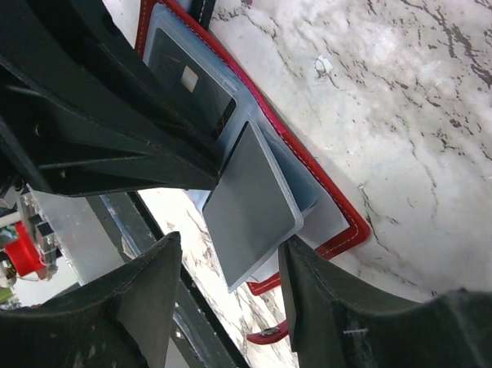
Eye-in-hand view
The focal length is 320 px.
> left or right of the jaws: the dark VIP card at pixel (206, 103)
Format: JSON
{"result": "left"}
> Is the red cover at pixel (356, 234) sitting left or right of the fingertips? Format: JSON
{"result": "right"}
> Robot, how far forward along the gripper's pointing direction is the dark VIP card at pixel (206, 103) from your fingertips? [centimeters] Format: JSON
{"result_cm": 6}
